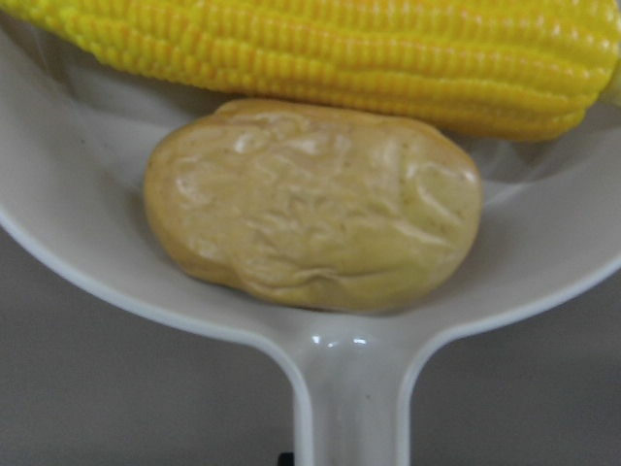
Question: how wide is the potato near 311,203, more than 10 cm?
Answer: no

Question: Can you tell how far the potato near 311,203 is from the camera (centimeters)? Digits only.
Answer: 12.4

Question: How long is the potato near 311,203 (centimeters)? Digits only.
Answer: 9.8

